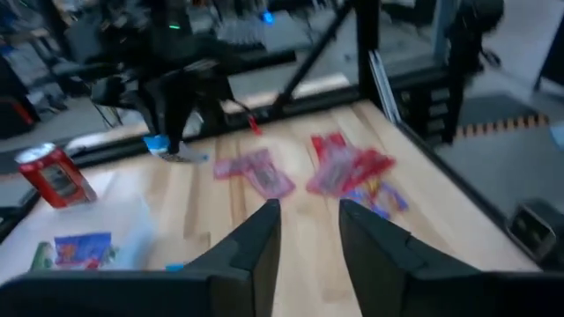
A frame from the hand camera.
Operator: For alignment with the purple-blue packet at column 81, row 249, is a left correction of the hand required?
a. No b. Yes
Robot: b. Yes
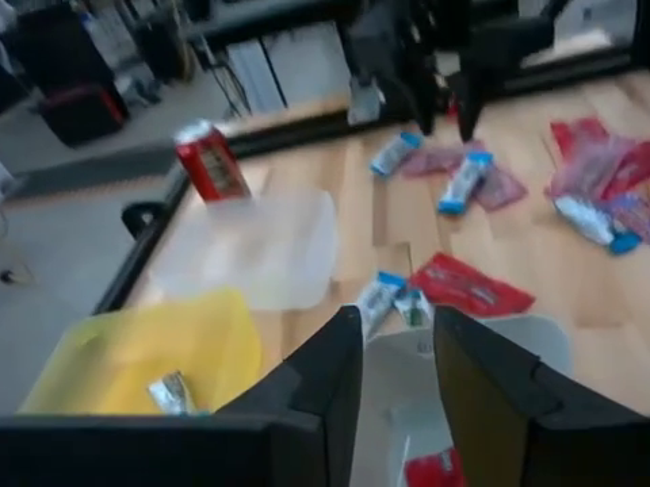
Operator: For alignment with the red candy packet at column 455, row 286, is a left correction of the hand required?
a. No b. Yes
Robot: a. No
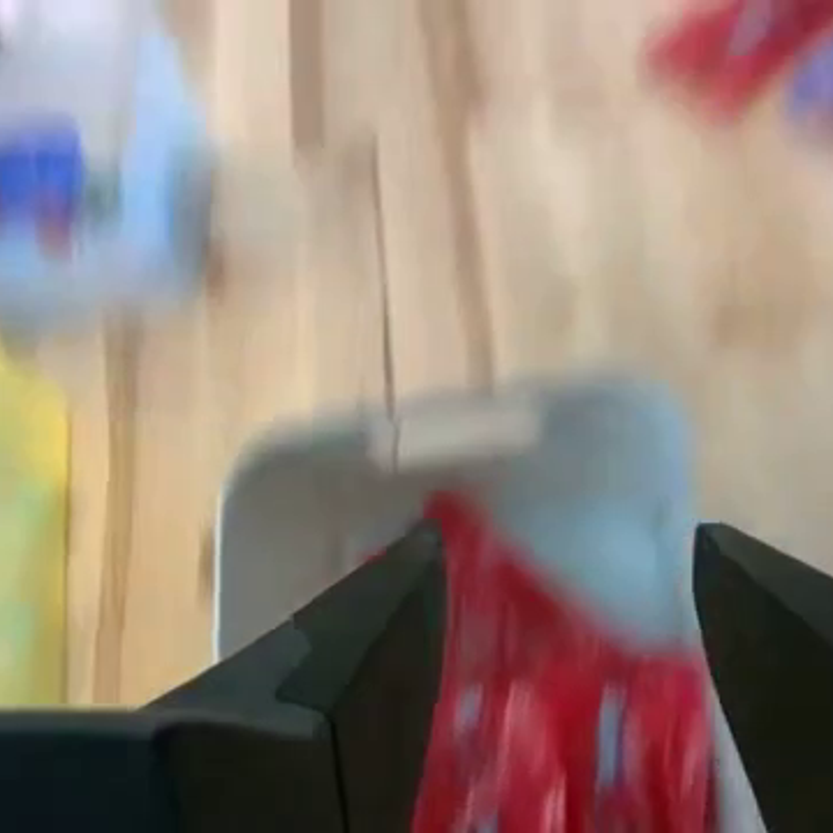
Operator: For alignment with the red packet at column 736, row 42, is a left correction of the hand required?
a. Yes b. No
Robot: b. No
